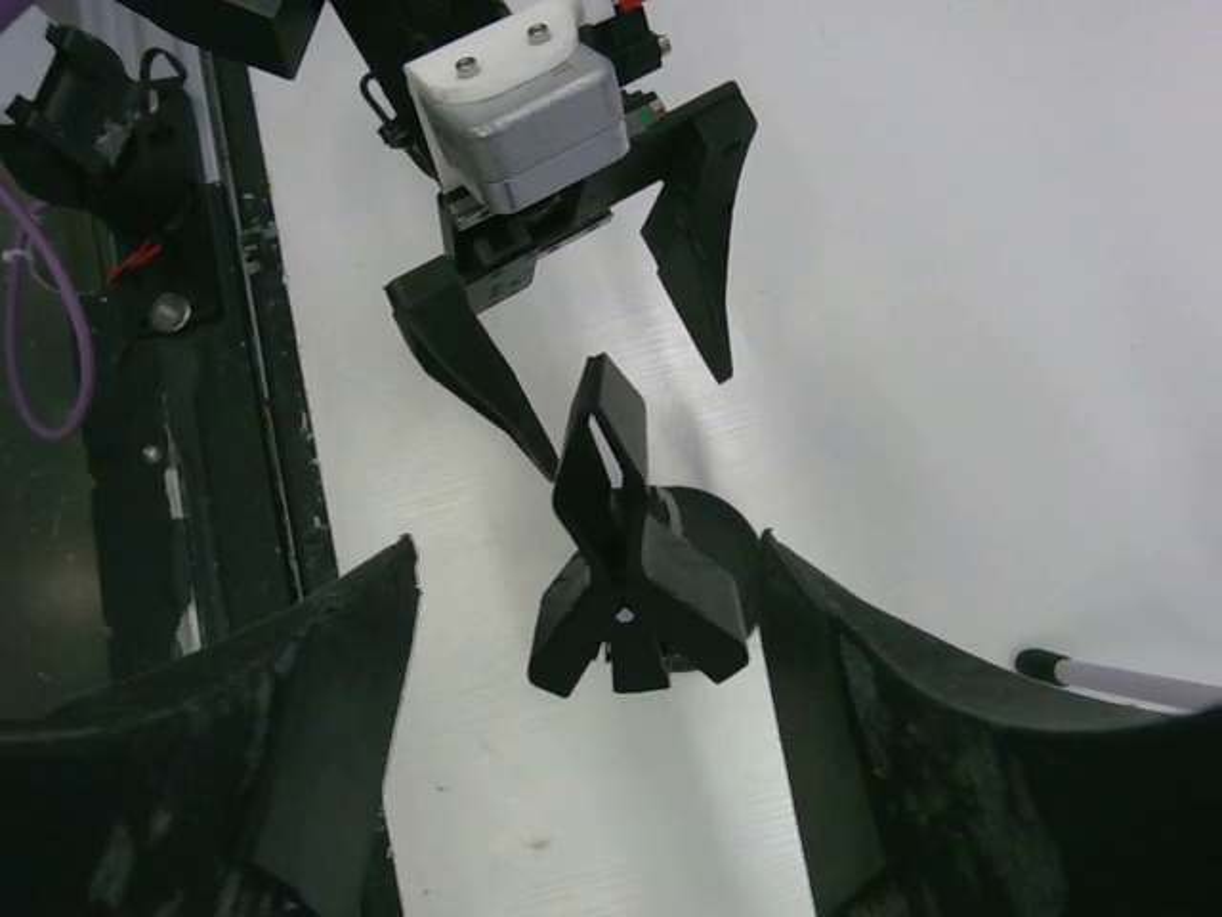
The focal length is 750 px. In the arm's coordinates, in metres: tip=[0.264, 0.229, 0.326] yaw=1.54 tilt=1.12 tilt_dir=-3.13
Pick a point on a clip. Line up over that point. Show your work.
Clip: at (640, 554)
Going straight down, the gripper lands at: (590, 566)
Offset right in the picture ≈ 0.010 m
Offset up in the picture ≈ 0.002 m
Picture right, in the arm's axes = (cos(yaw), sin(yaw)) = (cos(1.54), sin(1.54)) = (0.031, 1.000)
Picture up, in the arm's axes = (-sin(yaw), cos(yaw)) = (-1.000, 0.031)
Move = offset right × picture right + offset up × picture up = 0.010 × (0.031, 1.000) + 0.002 × (-1.000, 0.031) = (-0.002, 0.010) m
New position = tip + move = (0.264, 0.229) + (-0.002, 0.010) = (0.262, 0.239) m
Length of the move = √((-0.002)² + 0.010²) = 0.010 m
Already lined up (within 0.02 m)? 0.010 < 0.02, so yes
